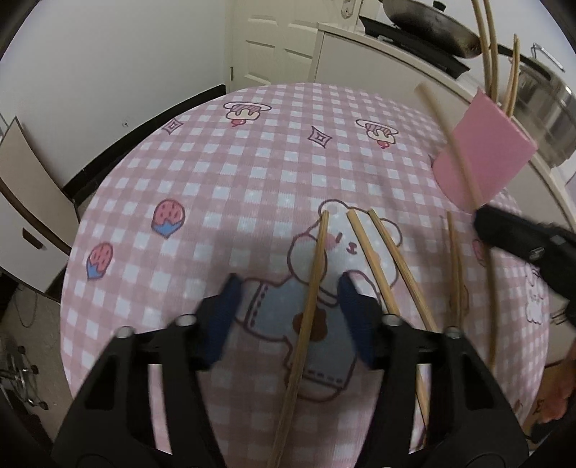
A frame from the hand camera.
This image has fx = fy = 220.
Operator: Point [176, 323] is how far from the camera?
Robot: About 73 millimetres.
Operator: Which lies at the greater depth: point [338, 109] or point [154, 387]?
Robot: Point [338, 109] is farther.
Operator: What is the distance between the camera and point [131, 325]?
Robot: About 99 millimetres.
Operator: Estimate the distance between the camera and point [350, 212].
Robot: I'd say 157 millimetres.
Operator: Guess how far point [464, 324] is from the lens.
Robot: 119 millimetres, roughly.
Operator: Along the viewing direction, how far away is point [285, 197]?
Robot: That's 160 millimetres.
Operator: Give the 3D distance separating point [176, 323] and point [350, 212].
Robot: Best guess: 130 millimetres.
